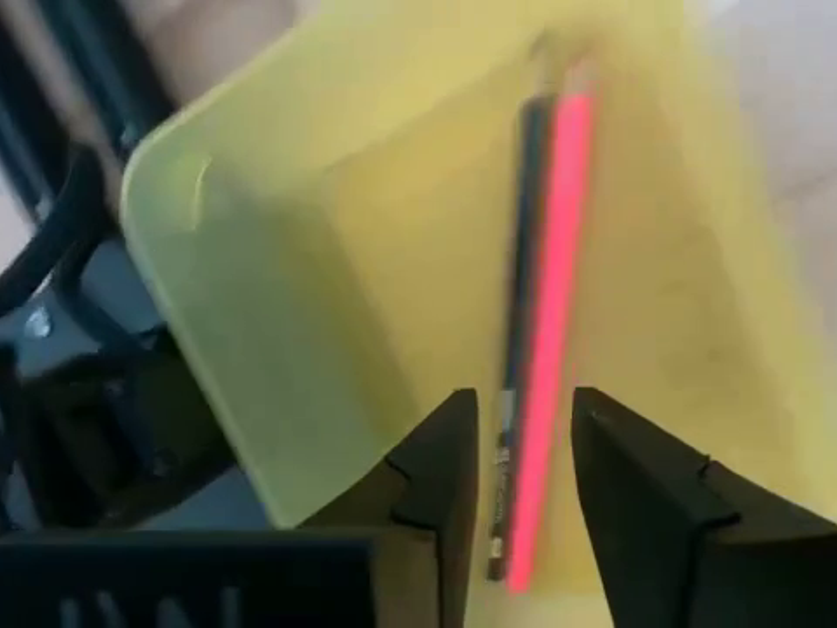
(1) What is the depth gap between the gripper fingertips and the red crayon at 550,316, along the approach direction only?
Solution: 69mm.
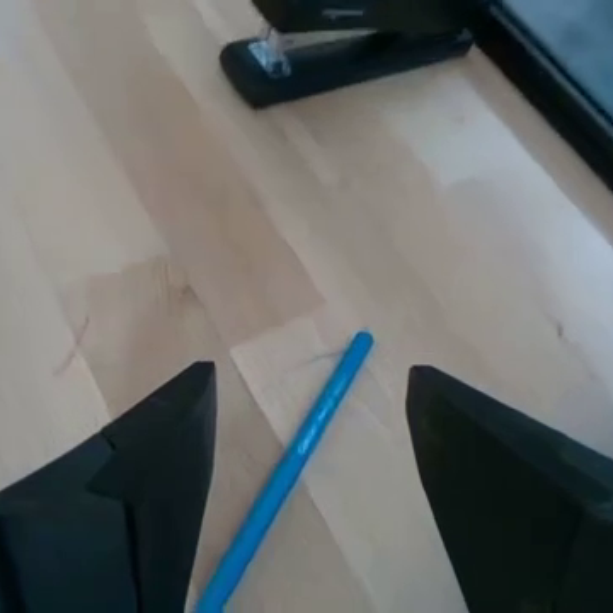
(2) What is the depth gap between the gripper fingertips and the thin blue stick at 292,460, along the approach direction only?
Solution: 59mm.
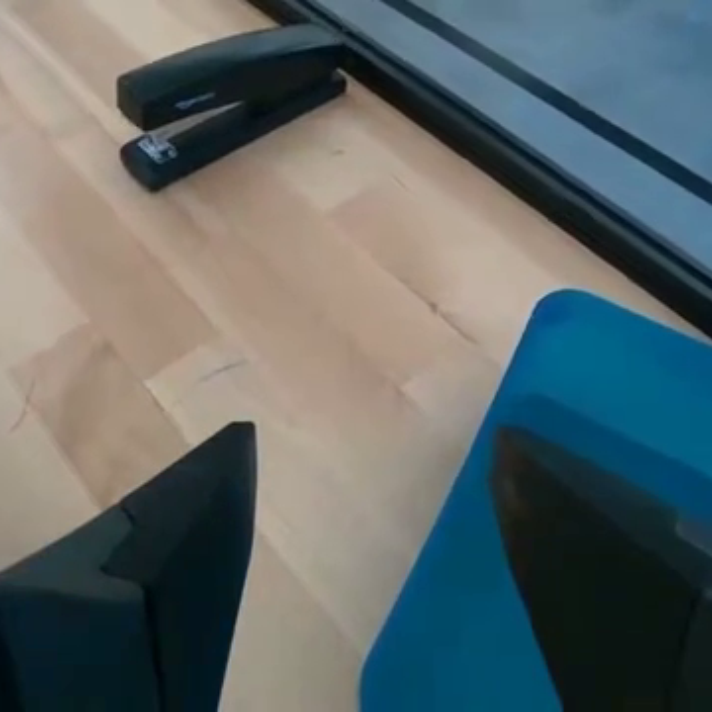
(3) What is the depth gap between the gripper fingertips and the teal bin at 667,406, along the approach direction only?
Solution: 154mm.
